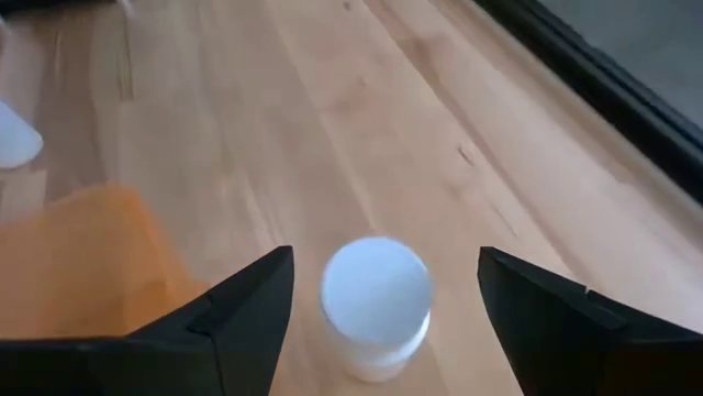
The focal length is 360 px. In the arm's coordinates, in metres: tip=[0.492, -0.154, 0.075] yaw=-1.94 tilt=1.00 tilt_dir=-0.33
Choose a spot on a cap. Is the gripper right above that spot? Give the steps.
Cap: pixel (374, 288)
Where the gripper would land: (392, 268)
Error right in the picture ≈ -0.006 m
Error up in the picture ≈ -0.007 m
Picture right, in the arm's axes = (cos(yaw), sin(yaw)) = (cos(-1.94), sin(-1.94)) = (-0.361, -0.933)
Picture up, in the arm's axes = (-sin(yaw), cos(yaw)) = (0.933, -0.361)
Move = error right · picture right + error up · picture up = -0.006 · (-0.361, -0.933) + (-0.007) · (0.933, -0.361) = (-0.004, 0.008) m
New position = tip + move = (0.492, -0.154) + (-0.004, 0.008) = (0.488, -0.146) m
Length of the move = √((-0.004)² + 0.008²) = 0.009 m
Lined up (within 0.02 m)? 0.009 < 0.02, so yes
